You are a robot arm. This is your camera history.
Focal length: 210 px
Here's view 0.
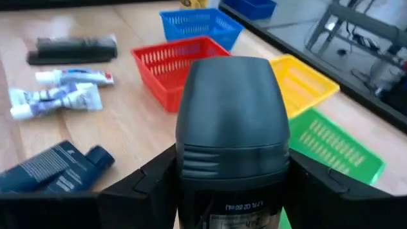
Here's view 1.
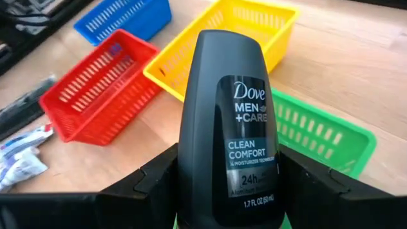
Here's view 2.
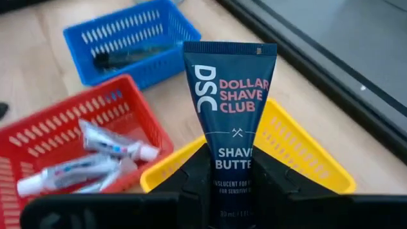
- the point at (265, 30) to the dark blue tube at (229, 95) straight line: 31.6 centimetres
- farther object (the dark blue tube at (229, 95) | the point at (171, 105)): The point at (171, 105)
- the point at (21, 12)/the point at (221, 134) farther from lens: The point at (21, 12)
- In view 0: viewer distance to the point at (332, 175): 6.8 centimetres
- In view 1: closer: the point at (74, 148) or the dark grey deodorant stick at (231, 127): The dark grey deodorant stick at (231, 127)
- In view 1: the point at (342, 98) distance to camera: 22.3 centimetres
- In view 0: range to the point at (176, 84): 39.7 centimetres
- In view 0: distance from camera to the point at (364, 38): 226.2 centimetres
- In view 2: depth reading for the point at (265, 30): 35.2 centimetres
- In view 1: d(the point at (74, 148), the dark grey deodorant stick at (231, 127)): 31.3 centimetres
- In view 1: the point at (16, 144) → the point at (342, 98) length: 45.4 centimetres
